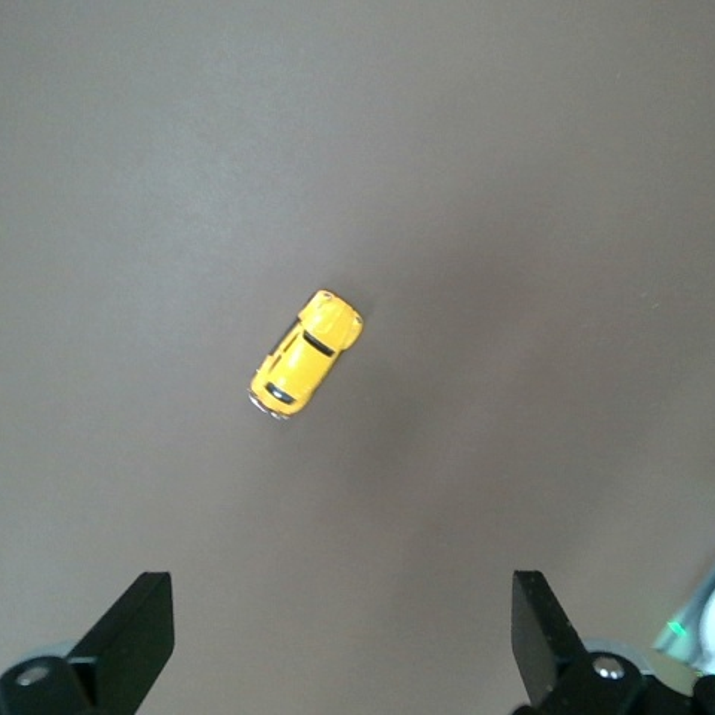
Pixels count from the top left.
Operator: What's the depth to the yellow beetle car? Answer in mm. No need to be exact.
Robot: 445 mm
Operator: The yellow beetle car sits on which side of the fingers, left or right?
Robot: left
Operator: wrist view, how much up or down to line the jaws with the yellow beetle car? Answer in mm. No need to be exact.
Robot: up: 66 mm
